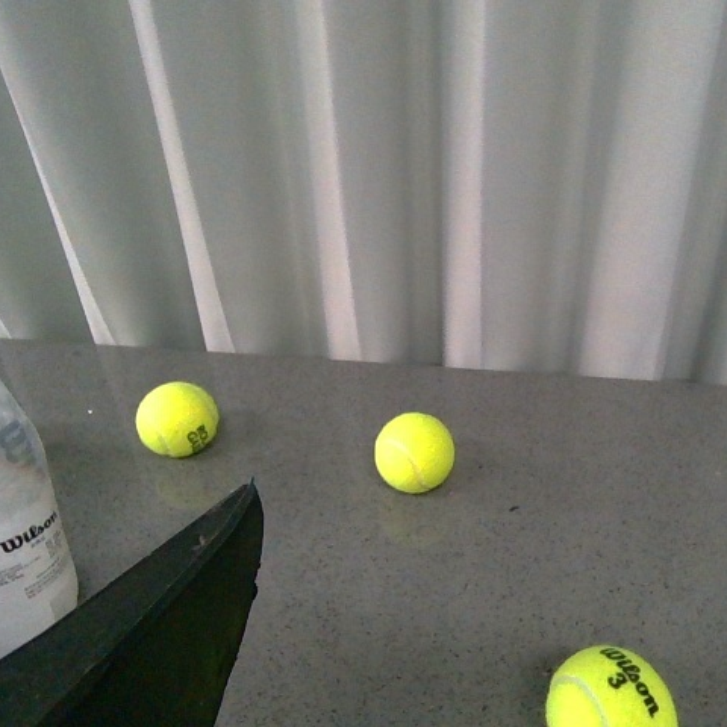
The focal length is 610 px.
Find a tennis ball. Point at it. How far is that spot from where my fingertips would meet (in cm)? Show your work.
Where the fingertips would meet: pixel (502, 506), depth ≈ 10.0 cm
Tennis ball: pixel (603, 688), depth ≈ 30.1 cm
Forward = object depth - fingertip depth = 30.1 - 10.0 = 20.1 cm
Right of the fingertips ≈ 6.7 cm
Down from the fingertips ≈ 13.7 cm
Straight-line distance = √(forward² + right² + down²) = √(20.1² + 6.7² + 13.7²) = 25.2 cm
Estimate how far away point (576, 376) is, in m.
0.70
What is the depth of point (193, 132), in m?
0.59
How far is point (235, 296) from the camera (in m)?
0.70
